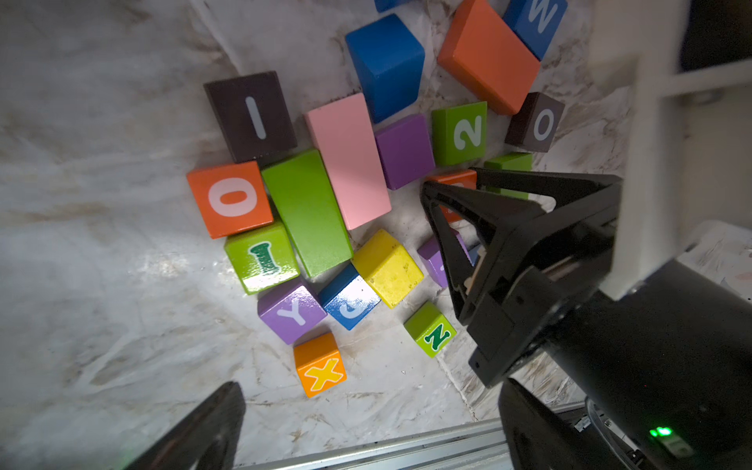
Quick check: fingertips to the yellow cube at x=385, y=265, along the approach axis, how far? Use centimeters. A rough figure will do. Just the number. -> 6
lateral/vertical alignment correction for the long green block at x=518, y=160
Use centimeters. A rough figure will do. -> right: 10, up: 5
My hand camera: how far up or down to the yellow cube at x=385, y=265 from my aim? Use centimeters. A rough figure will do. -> up: 1
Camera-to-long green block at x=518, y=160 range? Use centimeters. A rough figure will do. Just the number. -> 18
